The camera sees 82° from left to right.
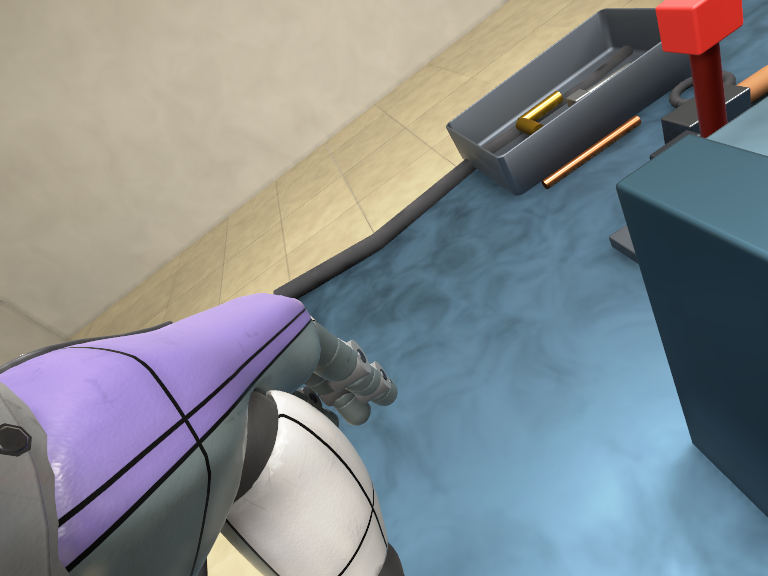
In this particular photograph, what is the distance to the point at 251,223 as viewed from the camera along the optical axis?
381.7 cm

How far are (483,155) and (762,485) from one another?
1.365ft

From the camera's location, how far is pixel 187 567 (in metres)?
0.063

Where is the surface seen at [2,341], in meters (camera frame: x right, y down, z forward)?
(-3.467, 0.486, 3.978)

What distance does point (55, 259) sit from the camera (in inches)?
163.43

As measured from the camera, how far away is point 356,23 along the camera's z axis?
147.72 inches

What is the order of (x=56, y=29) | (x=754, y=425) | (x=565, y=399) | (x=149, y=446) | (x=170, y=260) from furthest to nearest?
(x=170, y=260), (x=56, y=29), (x=565, y=399), (x=754, y=425), (x=149, y=446)

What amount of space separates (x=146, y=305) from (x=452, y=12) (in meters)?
3.778

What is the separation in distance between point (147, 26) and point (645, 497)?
4311mm

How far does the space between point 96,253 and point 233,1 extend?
260.8 centimetres

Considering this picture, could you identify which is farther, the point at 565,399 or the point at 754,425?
the point at 565,399

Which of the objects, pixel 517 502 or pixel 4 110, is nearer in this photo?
pixel 517 502

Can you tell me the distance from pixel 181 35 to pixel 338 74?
1287mm

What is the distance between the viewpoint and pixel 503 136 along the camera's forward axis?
610mm

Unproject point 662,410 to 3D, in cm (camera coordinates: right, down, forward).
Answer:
(18.3, 8.1, 28.8)

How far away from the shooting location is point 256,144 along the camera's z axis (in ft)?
13.325

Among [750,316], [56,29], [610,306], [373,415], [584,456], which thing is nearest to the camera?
[750,316]

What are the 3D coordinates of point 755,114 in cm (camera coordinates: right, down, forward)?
(12.3, -5.8, 14.5)

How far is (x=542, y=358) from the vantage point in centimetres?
36.2

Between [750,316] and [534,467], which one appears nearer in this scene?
[750,316]

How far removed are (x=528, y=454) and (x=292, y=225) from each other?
3.111 metres

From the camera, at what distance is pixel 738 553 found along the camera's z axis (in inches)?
8.89

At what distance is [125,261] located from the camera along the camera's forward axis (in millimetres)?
4327
